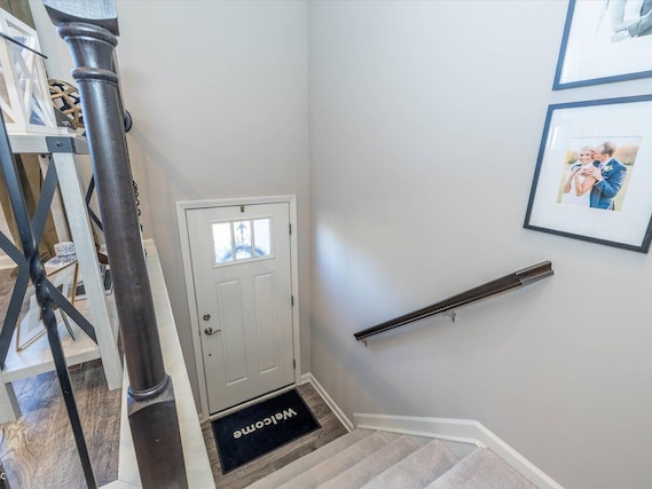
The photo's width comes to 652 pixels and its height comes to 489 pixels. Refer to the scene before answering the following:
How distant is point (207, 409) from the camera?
126 inches

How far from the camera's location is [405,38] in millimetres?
1825

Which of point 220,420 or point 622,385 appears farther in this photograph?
point 220,420

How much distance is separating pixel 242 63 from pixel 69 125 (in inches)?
63.6

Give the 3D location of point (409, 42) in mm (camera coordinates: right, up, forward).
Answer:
(482, 1171, 1800)

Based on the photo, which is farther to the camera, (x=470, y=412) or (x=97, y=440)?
(x=470, y=412)

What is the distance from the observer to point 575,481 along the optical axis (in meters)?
1.34

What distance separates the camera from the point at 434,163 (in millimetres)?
1748

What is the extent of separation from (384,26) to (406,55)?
0.29 metres

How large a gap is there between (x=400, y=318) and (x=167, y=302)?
1.39 metres

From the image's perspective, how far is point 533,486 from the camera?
1468 millimetres

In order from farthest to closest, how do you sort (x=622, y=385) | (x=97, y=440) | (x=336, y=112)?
(x=336, y=112), (x=622, y=385), (x=97, y=440)

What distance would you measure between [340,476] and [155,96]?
112 inches

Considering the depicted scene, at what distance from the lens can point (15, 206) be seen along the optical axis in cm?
51

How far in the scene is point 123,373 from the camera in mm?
1038

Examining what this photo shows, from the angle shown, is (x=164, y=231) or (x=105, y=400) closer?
(x=105, y=400)

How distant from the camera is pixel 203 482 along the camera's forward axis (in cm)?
73

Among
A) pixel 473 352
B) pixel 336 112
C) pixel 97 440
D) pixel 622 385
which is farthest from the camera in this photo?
pixel 336 112

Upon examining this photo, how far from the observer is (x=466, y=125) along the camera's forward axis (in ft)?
5.09

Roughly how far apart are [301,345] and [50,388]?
2.75 meters

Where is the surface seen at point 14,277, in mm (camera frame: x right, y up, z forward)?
(-2148, -228, 2064)

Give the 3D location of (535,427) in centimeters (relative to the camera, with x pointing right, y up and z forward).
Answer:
(96, -85, 145)

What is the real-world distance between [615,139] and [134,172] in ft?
9.08
